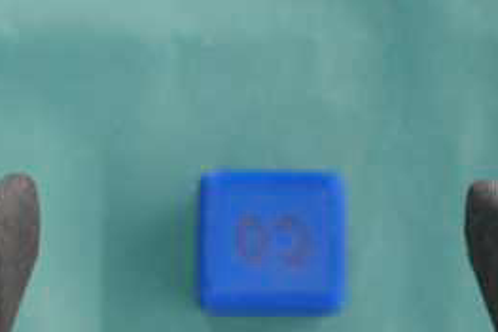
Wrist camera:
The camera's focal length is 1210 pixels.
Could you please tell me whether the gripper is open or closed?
The gripper is open.

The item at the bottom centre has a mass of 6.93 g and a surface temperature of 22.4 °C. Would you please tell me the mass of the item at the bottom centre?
Its mass is 6.93 g.

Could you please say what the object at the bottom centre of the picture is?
A blue block with faint markings

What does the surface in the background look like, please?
A plain, teal-green surface

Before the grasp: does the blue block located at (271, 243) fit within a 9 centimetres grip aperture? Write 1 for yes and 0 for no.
1

